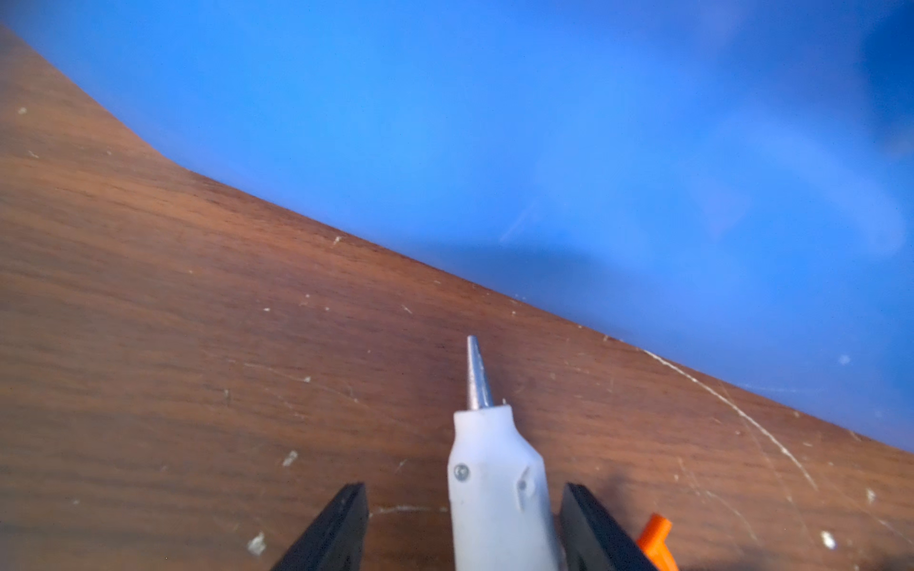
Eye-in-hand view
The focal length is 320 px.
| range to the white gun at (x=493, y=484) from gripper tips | 1.9cm |
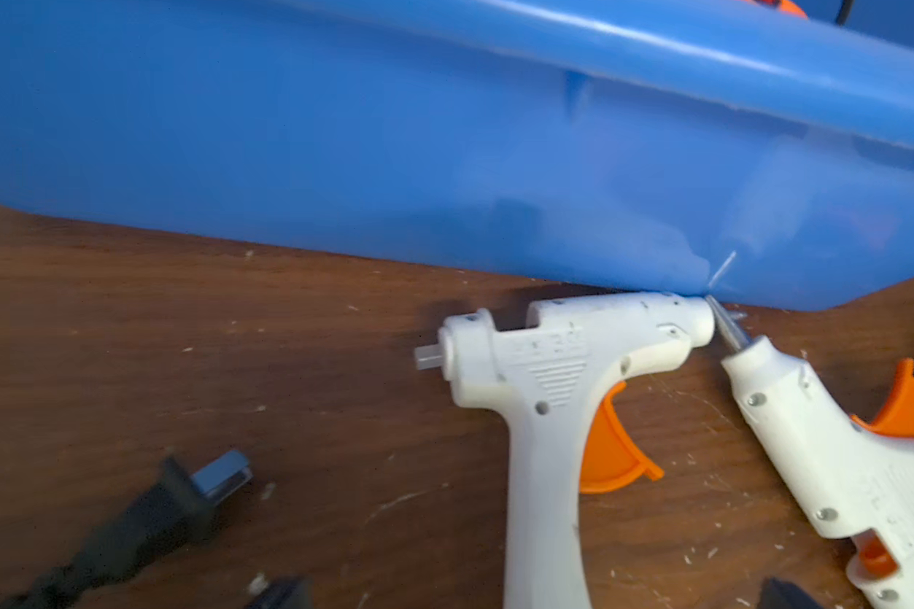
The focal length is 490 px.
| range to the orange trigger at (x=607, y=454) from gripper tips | 7.7cm |
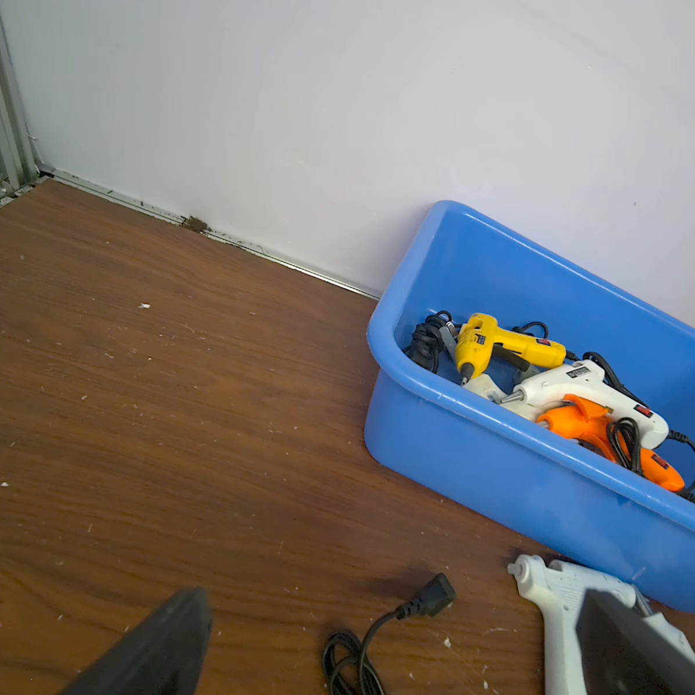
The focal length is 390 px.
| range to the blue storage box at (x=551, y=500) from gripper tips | 22.9cm |
